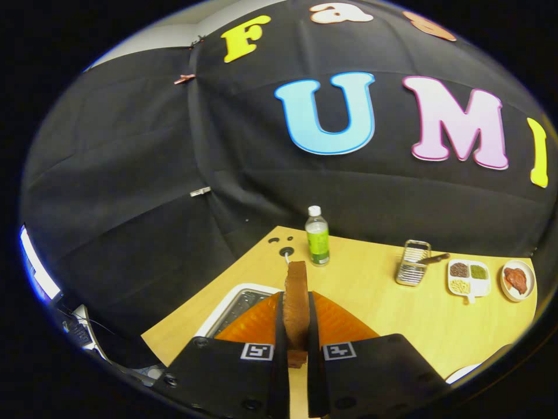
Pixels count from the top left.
the wooden table at (421, 326) z distance from camera:
25.5cm
camera depth of the metal grid at (238, 305):
29.8cm
range delta the spot at (305, 174) minus the green-labelled bottle at (317, 236):
17.6cm
camera range to the spot at (191, 308):
45.7cm
